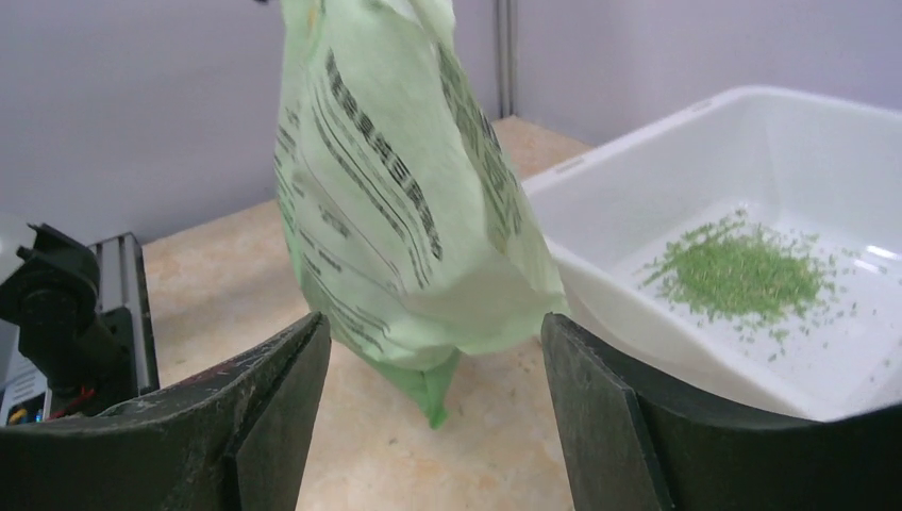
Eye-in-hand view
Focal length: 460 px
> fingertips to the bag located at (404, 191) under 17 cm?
Yes
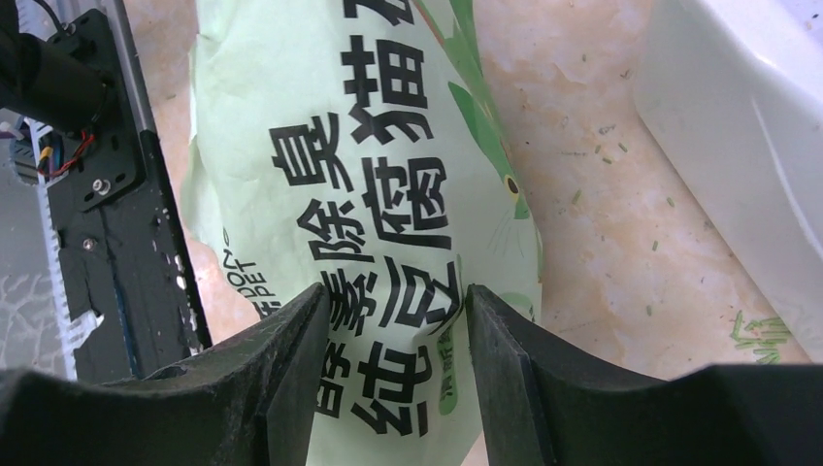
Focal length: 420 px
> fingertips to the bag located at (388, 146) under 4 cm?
No
